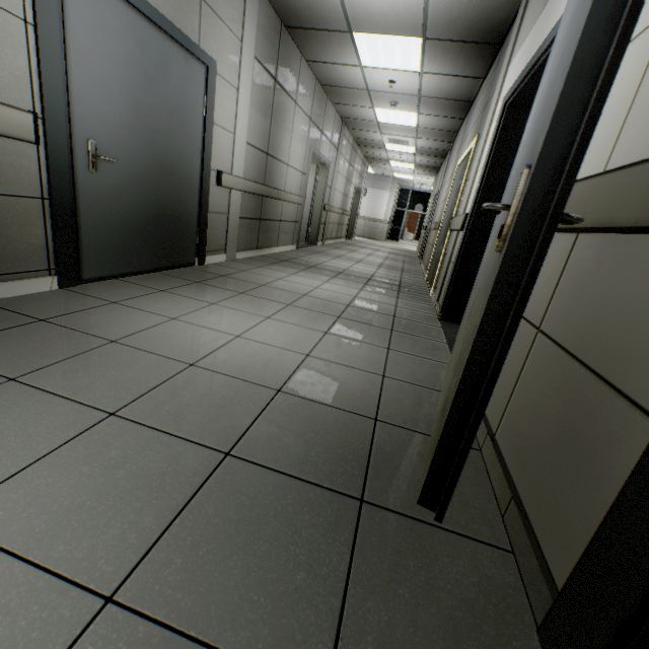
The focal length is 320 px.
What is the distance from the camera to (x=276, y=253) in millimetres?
6363

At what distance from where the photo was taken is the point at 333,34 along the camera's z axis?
465cm

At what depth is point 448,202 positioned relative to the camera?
19.2ft

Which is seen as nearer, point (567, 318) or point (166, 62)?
point (567, 318)

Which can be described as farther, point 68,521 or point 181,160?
point 181,160

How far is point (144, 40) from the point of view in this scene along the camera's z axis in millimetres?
2621

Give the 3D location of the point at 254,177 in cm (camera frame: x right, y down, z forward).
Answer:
(-107, -222, 492)

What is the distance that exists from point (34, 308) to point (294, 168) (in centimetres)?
538

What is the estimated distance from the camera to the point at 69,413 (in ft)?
4.05

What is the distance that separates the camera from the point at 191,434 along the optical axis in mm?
1242

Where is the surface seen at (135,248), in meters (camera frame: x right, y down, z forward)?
(-1.78, -0.71, 3.05)

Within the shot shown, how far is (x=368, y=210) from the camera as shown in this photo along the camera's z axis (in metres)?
17.9

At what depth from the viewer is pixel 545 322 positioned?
3.97ft

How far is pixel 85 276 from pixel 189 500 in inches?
95.7

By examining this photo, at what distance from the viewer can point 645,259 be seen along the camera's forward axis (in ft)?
2.60

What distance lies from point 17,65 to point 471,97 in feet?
21.2

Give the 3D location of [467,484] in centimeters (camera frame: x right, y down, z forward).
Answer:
(55, 62, 125)

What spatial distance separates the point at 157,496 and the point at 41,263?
2219 millimetres

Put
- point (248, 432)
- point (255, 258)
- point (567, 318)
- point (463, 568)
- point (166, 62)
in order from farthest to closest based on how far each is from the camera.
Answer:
point (255, 258) → point (166, 62) → point (248, 432) → point (567, 318) → point (463, 568)

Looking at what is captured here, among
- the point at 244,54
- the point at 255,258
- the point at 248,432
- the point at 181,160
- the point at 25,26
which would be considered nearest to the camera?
the point at 248,432

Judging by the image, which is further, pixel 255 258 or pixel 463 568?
pixel 255 258

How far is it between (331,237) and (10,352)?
9.90 m

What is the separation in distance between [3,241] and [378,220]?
17.4 m
